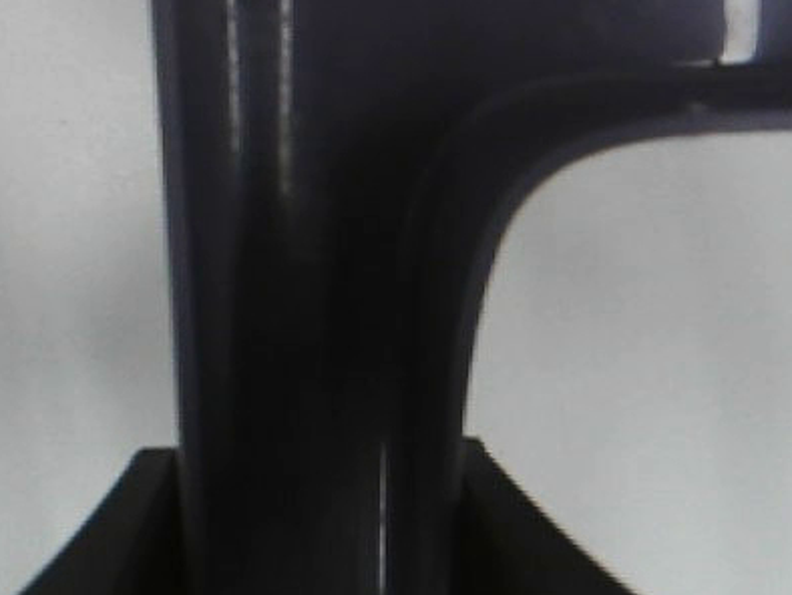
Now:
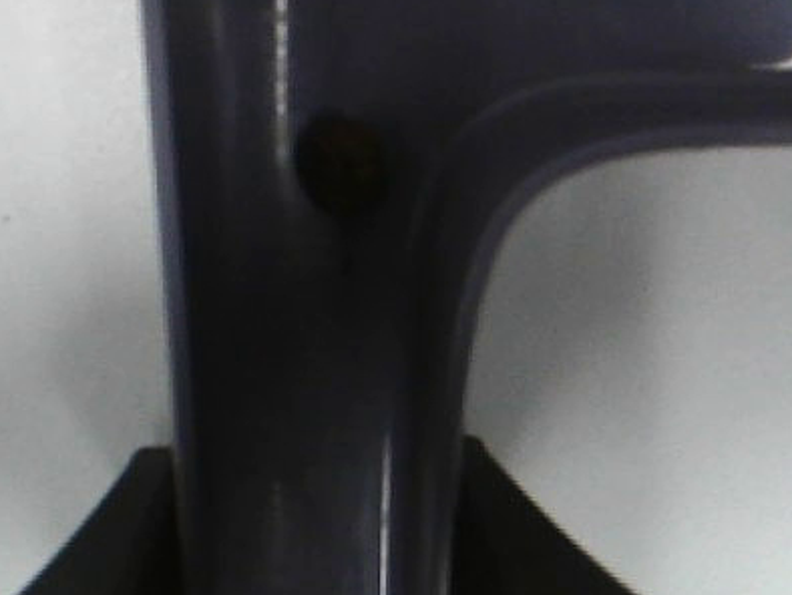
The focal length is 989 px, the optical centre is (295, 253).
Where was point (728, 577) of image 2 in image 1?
[694, 543]
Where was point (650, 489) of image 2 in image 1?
[634, 475]
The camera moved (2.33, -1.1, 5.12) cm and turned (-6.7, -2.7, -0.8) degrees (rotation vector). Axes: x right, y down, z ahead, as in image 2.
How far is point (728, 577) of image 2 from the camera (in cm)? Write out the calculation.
Match in image 1: (694, 543)
Lens distortion: small
With the camera's turn undone = (694, 543) rotated by (6.7, 2.7, 0.8) degrees = (734, 431)
Shift in y = 431 - 577 = -146 px
Pixels from centre = 431 - 253 = 178 px
Depth = (focal length * move down - pixels from centre * move ahead) / shift = (989 * (-1.1) - 178 * 5.12) / (-146) = (-1087.9 - 911.36) / (-146) = -1999.26 / (-146) = 13.7 cm
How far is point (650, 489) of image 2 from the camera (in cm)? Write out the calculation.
Match in image 1: (634, 475)
Lens distortion: small
With the camera's turn undone = (634, 475) rotated by (6.7, 2.7, 0.8) degrees = (677, 364)
Shift in y = 364 - 489 = -125 px
Pixels from centre = 364 - 253 = 111 px
Depth = (focal length * move down - pixels from centre * move ahead) / shift = (989 * (-1.1) - 111 * 5.12) / (-125) = (-1087.9 - 568.32) / (-125) = -1656.22 / (-125) = 13.2 cm
